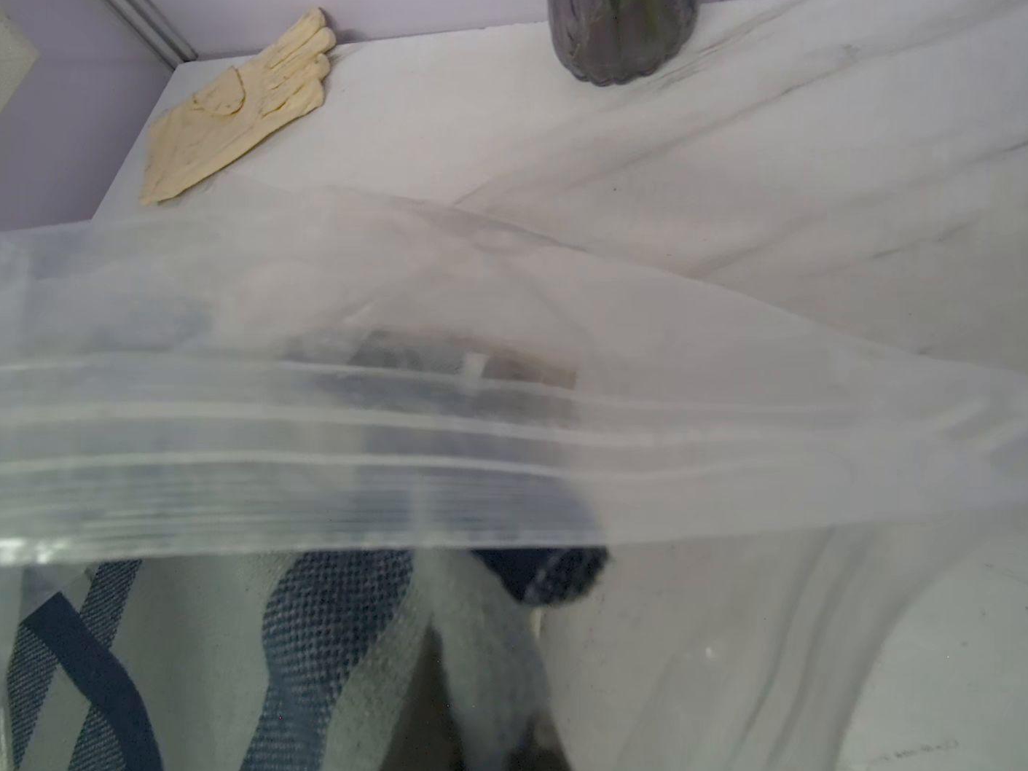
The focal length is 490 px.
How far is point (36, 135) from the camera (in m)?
0.546
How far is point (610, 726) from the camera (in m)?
0.232
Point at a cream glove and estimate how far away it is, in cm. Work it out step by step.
Location: (266, 92)
Opposite edges: (144, 178), (334, 44)
Apparent size = √((334 - 144)² + (178 - 44)²) = 232 px
Real size ≈ 26.2 cm
Distance from the camera = focal length × real size / apparent size = 490 × 26.2 / 232 = 55.3 cm
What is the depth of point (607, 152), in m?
0.350
